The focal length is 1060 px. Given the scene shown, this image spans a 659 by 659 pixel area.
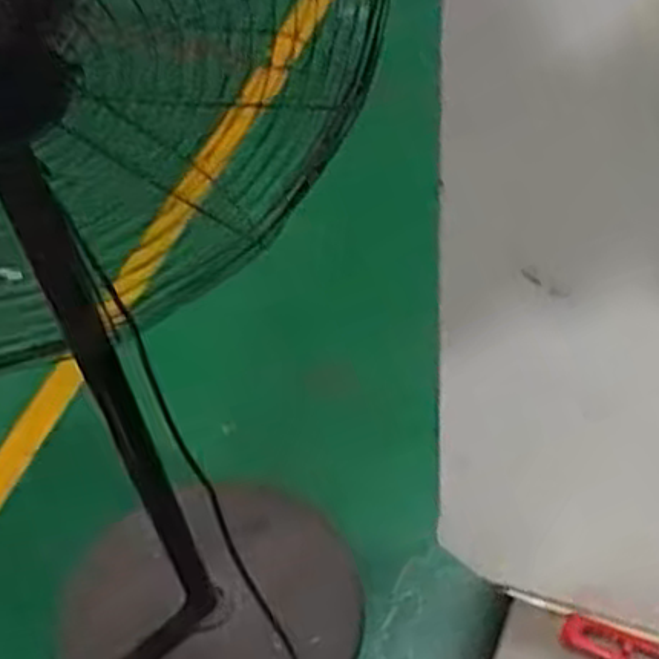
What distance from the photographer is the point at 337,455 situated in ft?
5.320

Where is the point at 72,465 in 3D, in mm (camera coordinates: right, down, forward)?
(-330, 178, 1406)

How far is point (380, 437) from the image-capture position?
1613 millimetres

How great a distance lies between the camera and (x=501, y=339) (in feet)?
1.622

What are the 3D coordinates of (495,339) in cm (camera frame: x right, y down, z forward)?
(7.9, 0.5, 49.6)

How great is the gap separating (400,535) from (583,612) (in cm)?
100.7

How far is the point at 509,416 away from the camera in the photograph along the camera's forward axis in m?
0.536

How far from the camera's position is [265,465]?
64.32 inches

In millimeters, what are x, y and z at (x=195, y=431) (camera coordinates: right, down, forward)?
(-200, 155, 1619)

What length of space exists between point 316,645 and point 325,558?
10.6cm

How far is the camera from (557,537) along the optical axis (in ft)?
1.971

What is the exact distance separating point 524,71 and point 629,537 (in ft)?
0.973

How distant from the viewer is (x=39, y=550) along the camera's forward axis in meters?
1.407

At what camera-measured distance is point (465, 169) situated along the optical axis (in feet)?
1.386

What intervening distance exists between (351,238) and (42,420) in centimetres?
47.4

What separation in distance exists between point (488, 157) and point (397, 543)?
1.286 m

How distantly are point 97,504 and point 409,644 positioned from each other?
1.452 ft

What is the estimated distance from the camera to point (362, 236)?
147.1cm
